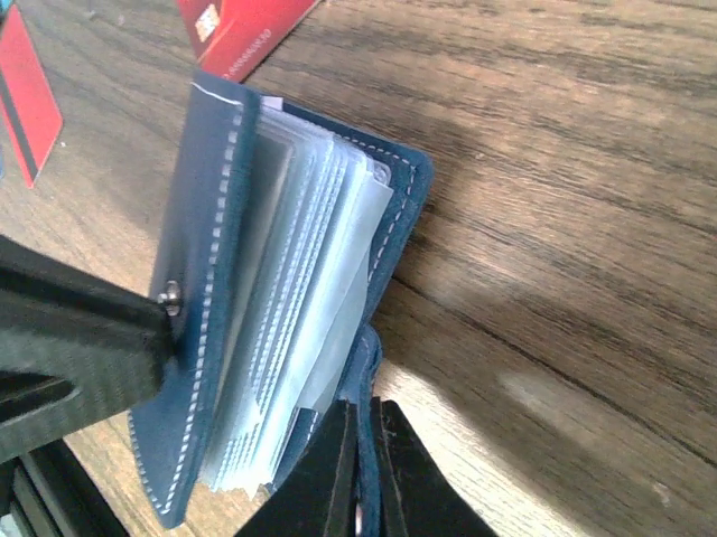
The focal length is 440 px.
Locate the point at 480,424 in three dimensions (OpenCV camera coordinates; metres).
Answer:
(0.029, 0.037, 0.104)

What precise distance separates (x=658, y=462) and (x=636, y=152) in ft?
0.197

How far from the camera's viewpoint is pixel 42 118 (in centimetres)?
22.6

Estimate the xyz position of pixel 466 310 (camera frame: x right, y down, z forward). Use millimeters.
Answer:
(26, 10, 104)

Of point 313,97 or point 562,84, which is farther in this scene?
point 313,97

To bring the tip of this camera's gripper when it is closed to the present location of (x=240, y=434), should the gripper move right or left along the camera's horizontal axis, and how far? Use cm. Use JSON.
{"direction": "left", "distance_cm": 2.9}

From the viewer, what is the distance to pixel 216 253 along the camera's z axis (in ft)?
0.259

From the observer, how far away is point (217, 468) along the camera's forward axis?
0.106 m

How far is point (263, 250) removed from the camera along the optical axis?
0.088 m

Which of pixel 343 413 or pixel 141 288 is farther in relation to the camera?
pixel 141 288

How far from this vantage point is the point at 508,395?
9.9cm

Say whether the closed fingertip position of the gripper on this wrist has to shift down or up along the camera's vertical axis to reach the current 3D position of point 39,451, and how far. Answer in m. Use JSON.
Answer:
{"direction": "down", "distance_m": 0.079}

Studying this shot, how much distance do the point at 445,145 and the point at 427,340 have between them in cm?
4.8

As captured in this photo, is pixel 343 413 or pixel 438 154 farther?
pixel 438 154

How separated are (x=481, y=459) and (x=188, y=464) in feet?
0.219

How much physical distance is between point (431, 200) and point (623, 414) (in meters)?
0.061

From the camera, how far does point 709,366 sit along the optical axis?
0.078 m

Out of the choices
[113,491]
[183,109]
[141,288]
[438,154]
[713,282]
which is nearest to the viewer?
[713,282]

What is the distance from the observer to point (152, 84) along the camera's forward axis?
16.8 cm

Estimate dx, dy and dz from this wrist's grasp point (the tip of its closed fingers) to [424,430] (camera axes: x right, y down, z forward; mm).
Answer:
(16, 7, 17)

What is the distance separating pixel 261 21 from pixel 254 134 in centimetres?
8.1

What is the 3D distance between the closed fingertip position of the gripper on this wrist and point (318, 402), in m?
0.012

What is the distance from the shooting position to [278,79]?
132 mm

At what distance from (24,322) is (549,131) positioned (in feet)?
0.354

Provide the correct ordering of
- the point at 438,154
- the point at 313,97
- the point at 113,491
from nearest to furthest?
1. the point at 438,154
2. the point at 313,97
3. the point at 113,491

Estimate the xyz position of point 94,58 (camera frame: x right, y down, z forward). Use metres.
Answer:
(-0.116, -0.093, 0.192)

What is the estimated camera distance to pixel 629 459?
87mm
